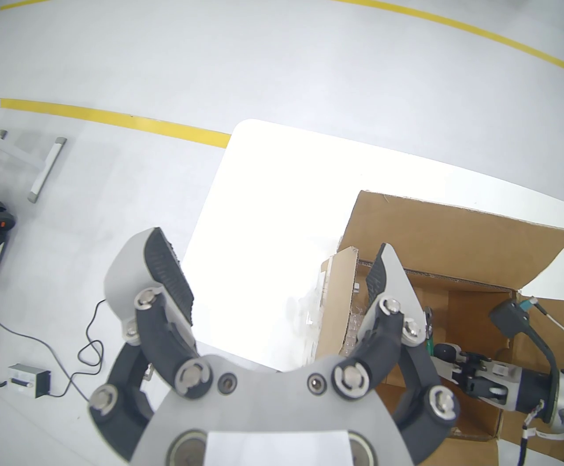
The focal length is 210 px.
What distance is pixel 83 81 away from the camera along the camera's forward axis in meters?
1.477

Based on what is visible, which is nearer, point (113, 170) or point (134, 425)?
point (134, 425)

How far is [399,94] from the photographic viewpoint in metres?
1.288

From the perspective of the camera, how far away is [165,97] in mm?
1403

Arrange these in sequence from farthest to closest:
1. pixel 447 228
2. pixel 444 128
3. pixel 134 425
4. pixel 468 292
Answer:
pixel 444 128 > pixel 468 292 > pixel 447 228 > pixel 134 425

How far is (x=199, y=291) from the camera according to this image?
1.650ft

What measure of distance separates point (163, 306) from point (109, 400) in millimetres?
33

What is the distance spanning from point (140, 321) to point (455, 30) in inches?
97.89

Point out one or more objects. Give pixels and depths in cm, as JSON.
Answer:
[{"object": "white label", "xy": [276, 448], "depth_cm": 4.8}]

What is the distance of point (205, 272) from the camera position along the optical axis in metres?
0.510

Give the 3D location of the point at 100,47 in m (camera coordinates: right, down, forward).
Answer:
(-1.425, -1.543, 1.548)

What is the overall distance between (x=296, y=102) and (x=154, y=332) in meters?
1.546

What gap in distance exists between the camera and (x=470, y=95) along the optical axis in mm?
1257

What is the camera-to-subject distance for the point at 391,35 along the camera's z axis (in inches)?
54.96

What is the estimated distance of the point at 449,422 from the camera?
61 mm

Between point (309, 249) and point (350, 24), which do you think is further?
point (350, 24)

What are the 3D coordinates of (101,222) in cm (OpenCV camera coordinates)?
(-105.3, -8.1, 123.8)

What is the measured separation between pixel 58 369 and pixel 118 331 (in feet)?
1.413
